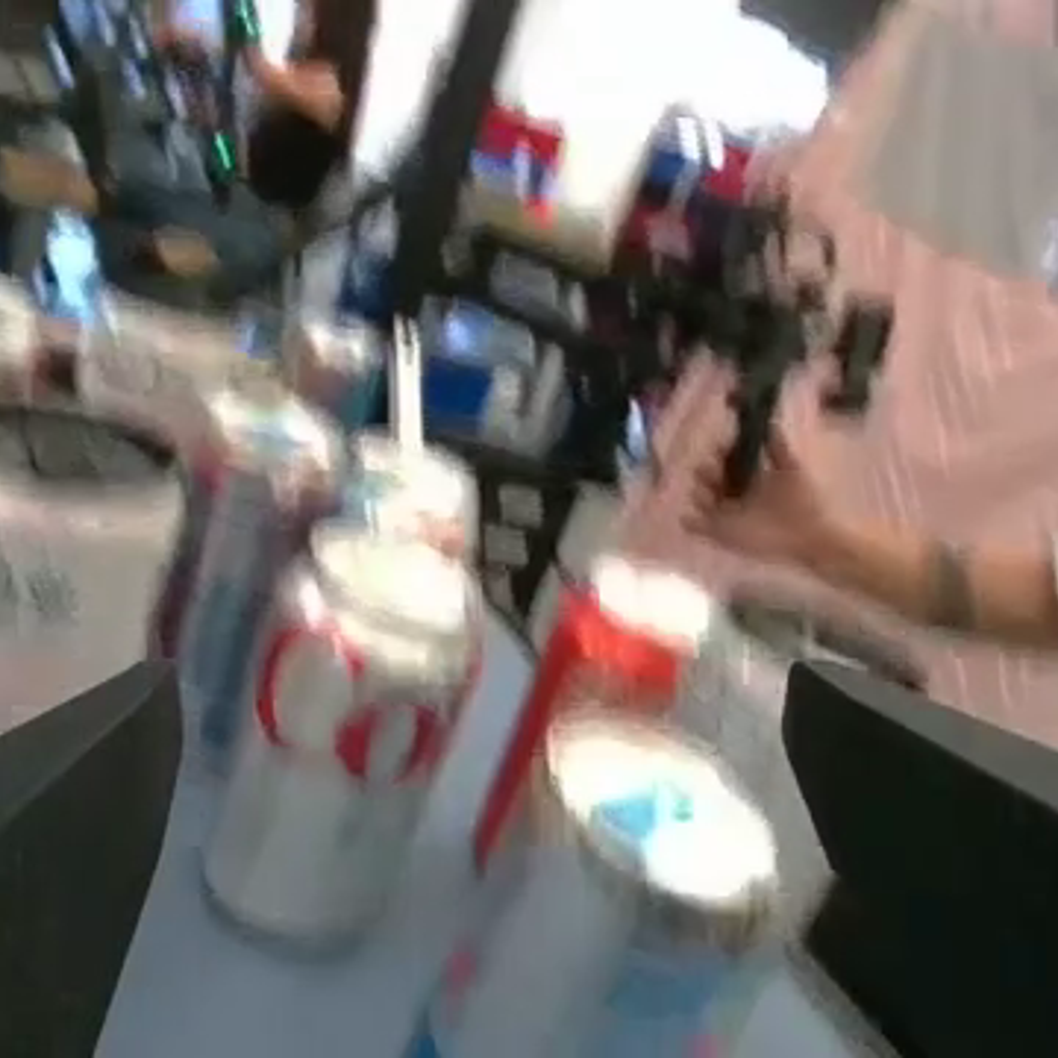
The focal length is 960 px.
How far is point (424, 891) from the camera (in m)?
0.33
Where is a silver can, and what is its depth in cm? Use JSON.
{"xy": [371, 636], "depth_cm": 25.5}
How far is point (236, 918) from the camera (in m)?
0.29
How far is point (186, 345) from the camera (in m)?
0.35
